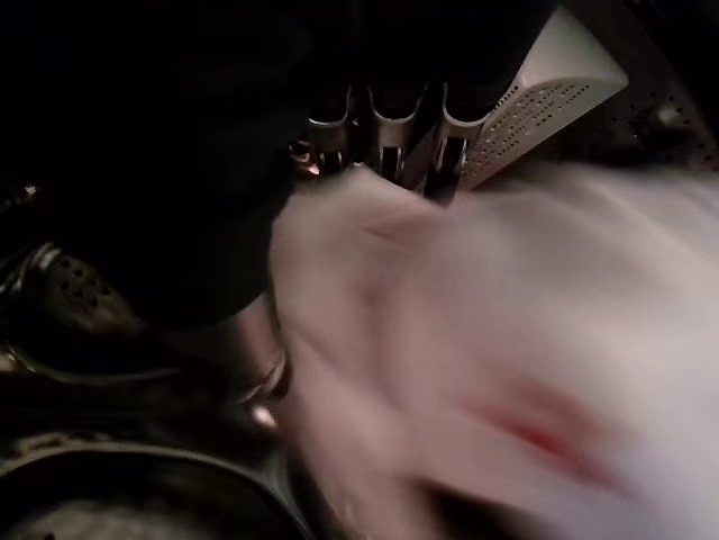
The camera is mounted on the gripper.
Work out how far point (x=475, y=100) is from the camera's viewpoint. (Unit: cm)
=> ~7.8 centimeters
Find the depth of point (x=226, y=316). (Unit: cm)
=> ~8.6 centimeters
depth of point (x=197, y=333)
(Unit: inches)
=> ~3.5 inches
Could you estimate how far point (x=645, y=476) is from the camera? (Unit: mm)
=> ~83 millimeters
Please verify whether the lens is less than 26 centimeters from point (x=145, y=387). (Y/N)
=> Y
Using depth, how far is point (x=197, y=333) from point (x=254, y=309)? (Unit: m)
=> ~0.017 meters
